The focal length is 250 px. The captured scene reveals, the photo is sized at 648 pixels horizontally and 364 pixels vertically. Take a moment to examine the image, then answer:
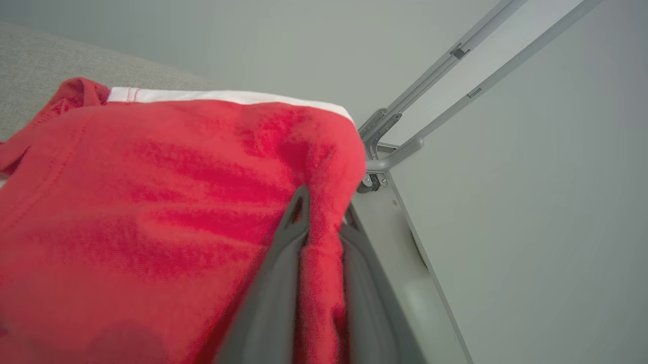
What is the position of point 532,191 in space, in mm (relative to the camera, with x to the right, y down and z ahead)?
(411, -17, 467)

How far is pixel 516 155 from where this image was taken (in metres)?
0.492

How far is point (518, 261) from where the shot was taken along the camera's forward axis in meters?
0.468

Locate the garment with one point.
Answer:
(177,201)

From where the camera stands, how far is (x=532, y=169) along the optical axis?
0.469m

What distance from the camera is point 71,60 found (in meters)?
0.185

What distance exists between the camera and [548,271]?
1.431 ft

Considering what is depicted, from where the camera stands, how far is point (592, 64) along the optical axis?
1.318ft

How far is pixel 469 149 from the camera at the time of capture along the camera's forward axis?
0.559 meters

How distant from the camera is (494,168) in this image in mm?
519
